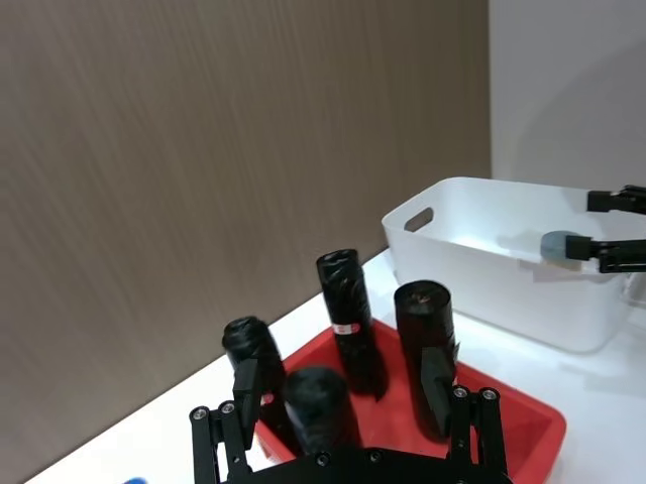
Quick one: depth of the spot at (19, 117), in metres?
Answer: 0.370 m.
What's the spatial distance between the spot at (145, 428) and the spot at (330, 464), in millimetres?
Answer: They're about 439 mm apart.
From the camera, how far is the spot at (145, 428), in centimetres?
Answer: Approximately 48.1 cm.
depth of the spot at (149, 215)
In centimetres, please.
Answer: I'd say 46.3 cm.
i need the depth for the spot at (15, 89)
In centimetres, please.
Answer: The camera is 36.4 cm from the spot at (15, 89).
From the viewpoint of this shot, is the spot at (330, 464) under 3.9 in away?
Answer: no
